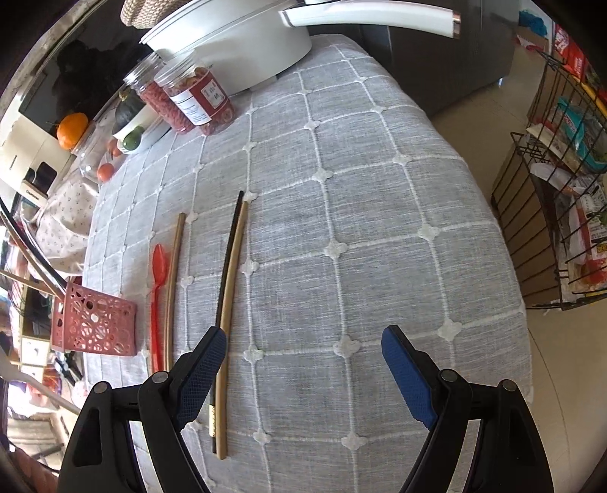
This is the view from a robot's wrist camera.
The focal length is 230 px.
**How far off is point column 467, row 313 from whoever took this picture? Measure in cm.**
12.9cm

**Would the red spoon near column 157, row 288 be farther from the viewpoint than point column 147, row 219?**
no

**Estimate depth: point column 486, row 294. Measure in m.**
0.127m

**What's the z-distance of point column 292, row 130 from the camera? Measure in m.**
0.219m

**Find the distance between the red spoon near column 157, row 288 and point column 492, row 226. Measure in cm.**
32.3cm

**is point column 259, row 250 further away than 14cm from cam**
yes

